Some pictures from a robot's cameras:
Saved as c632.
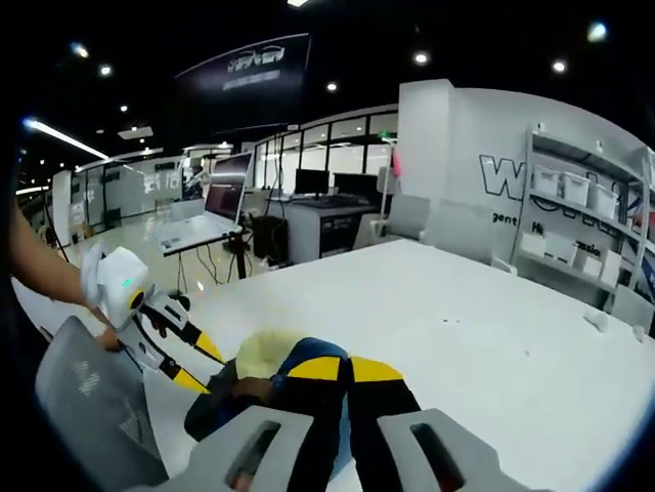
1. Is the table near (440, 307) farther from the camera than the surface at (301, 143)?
no
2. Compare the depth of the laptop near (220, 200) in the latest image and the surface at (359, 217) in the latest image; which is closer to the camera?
the laptop near (220, 200) in the latest image
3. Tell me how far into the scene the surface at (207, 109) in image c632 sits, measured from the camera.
0.50 m
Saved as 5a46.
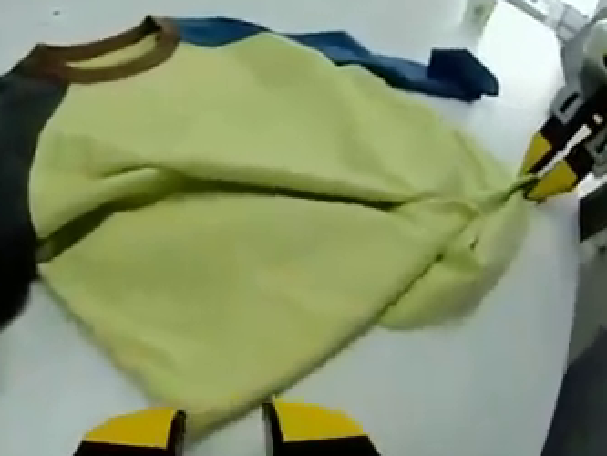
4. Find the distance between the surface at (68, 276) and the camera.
0.14 m
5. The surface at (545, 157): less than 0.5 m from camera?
yes
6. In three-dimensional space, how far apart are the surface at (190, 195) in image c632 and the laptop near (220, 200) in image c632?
4.26 m
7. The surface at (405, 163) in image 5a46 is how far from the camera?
0.25 m
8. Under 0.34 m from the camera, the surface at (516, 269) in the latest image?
yes
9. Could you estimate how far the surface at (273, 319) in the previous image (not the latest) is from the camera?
0.43 m
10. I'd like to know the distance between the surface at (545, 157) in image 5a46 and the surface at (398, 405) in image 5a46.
0.24 m
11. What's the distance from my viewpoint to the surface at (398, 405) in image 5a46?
0.16 m
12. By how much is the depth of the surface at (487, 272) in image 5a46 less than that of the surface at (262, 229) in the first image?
2.32 m
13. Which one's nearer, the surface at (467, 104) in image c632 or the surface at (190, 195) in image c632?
the surface at (467, 104) in image c632
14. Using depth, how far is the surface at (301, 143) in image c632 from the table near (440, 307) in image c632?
5.36 m
